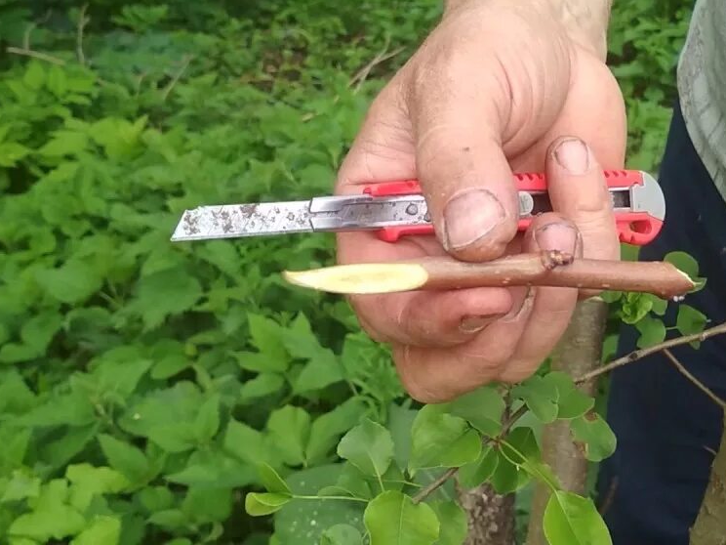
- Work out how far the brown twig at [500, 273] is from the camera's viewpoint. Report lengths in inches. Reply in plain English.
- From where the picture was taken, the brown twig at [500, 273] is about 13.8 inches away.
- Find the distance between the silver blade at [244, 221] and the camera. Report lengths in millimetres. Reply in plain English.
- Along the camera's viewing axis, the silver blade at [244, 221] is 403 millimetres out.
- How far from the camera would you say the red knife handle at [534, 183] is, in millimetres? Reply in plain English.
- Looking through the camera, the red knife handle at [534, 183] is about 415 millimetres away.
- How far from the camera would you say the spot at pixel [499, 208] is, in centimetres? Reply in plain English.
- The depth of the spot at pixel [499, 208] is 35.6 centimetres.
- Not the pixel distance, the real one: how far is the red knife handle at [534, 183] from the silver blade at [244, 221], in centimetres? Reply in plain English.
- The silver blade at [244, 221] lies at a distance from the red knife handle at [534, 183] of about 9.5 centimetres.
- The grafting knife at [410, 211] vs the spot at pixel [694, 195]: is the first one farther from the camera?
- nope
